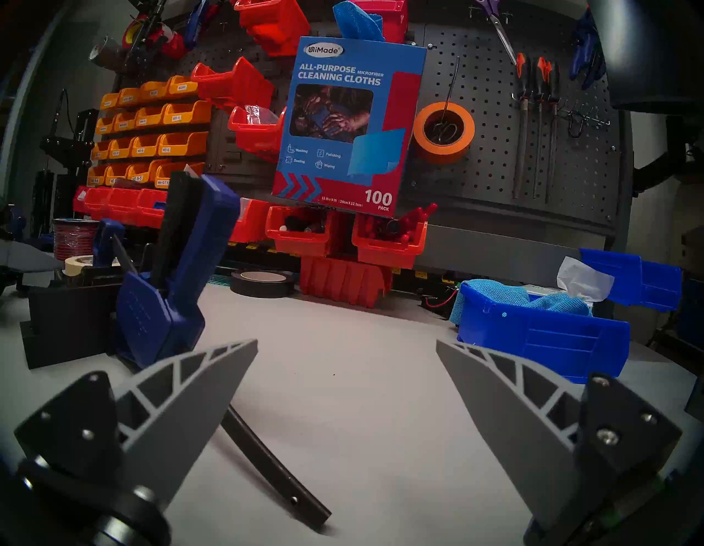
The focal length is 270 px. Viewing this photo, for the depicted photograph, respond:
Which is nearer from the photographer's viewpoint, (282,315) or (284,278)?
(282,315)

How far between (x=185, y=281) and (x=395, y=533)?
0.156 meters

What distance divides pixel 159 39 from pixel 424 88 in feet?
2.031

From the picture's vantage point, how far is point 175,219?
139 millimetres

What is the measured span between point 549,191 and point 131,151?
955 millimetres

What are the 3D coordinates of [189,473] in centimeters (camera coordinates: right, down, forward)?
(-7.7, 9.9, 11.0)

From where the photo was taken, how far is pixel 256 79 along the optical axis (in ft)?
1.620

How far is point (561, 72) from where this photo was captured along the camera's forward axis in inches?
17.17

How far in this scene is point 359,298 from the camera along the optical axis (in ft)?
1.488

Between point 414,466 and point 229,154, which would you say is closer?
point 414,466

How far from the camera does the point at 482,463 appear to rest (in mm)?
141

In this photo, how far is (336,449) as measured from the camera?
14.6 cm

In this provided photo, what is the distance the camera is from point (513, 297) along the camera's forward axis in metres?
0.323

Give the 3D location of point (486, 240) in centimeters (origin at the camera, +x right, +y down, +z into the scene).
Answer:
(26.4, -5.6, 48.9)

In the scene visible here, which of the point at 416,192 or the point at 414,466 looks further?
the point at 416,192

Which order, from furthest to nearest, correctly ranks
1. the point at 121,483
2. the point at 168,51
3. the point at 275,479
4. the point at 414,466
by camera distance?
the point at 168,51
the point at 414,466
the point at 275,479
the point at 121,483

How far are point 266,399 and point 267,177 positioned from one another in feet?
1.749

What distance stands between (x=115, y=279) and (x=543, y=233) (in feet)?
2.262

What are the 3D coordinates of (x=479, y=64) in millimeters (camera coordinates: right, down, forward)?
(275, -426, 480)

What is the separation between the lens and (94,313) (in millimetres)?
179

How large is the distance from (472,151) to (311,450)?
0.566 m

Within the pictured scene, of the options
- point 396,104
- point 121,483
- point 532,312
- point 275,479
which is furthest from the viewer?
point 396,104

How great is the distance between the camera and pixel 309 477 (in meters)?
0.124
